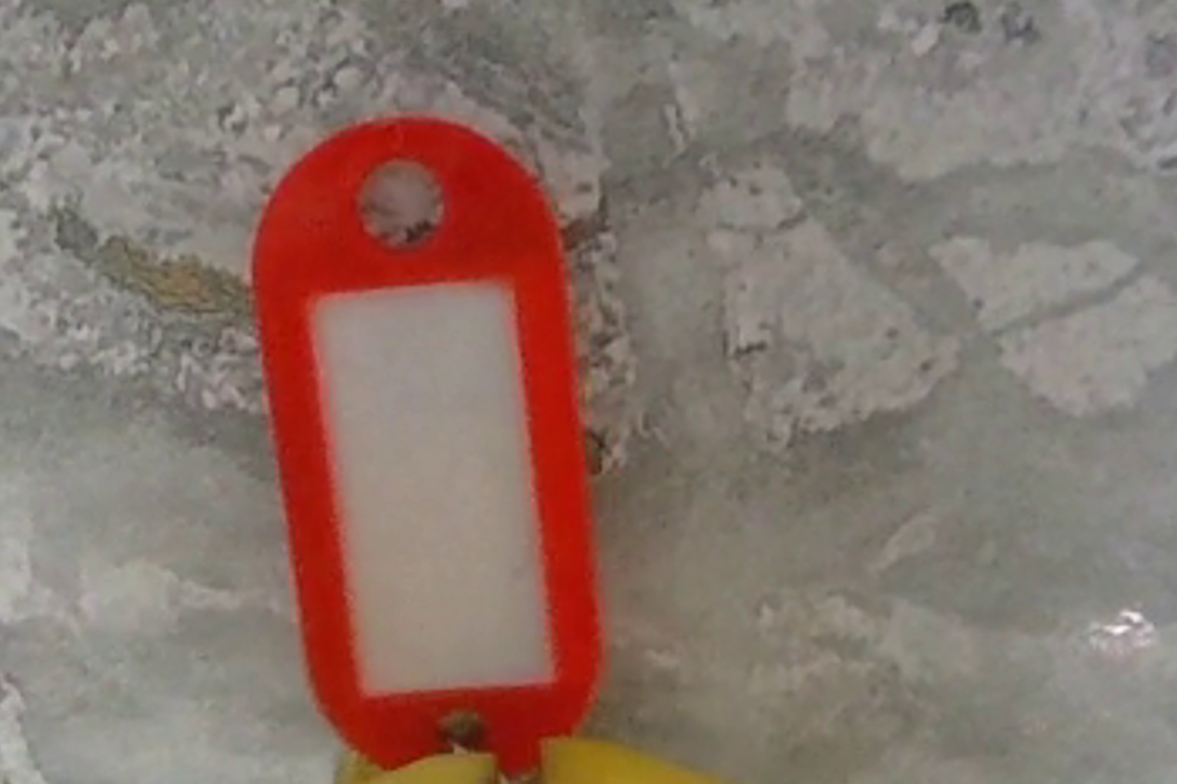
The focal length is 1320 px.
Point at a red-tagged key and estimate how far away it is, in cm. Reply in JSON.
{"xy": [411, 254], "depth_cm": 9.2}
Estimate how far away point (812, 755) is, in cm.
9.8
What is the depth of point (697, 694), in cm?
9.8
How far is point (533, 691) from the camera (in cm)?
9.5
